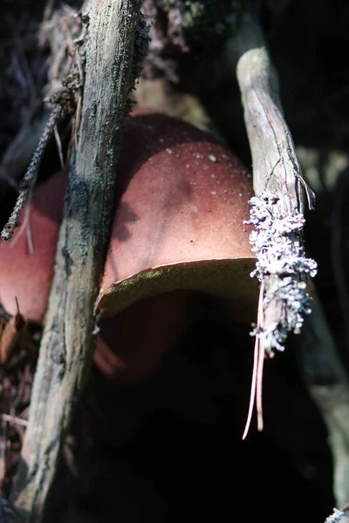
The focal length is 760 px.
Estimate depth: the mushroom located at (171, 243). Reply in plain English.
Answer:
About 0.250 metres from the camera.
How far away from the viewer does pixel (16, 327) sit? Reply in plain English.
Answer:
Estimated at 0.295 metres.
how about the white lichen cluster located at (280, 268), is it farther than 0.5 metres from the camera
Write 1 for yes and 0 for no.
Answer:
0
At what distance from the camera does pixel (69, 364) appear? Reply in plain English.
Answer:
0.287 metres.
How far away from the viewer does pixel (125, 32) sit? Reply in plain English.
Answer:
About 0.255 metres from the camera.
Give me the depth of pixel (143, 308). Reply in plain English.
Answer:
About 0.312 metres.
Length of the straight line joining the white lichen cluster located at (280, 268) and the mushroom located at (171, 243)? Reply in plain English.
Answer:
Approximately 0.042 metres.
